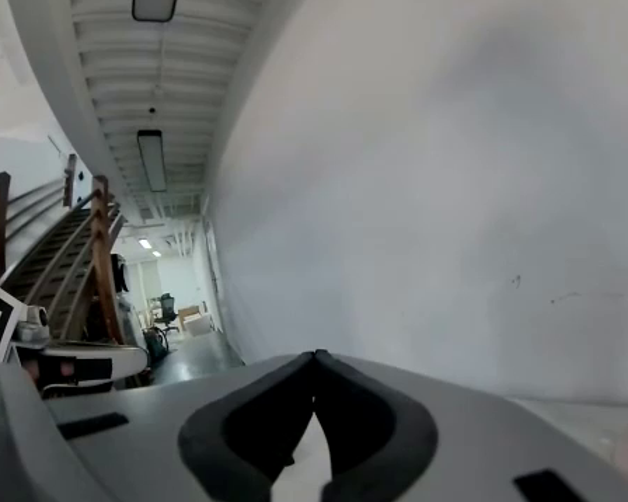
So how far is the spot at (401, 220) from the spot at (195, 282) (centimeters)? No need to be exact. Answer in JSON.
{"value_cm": 626}
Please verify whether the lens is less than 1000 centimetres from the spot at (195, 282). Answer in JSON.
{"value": true}
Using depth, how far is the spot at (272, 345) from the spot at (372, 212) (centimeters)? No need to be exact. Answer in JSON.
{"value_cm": 109}
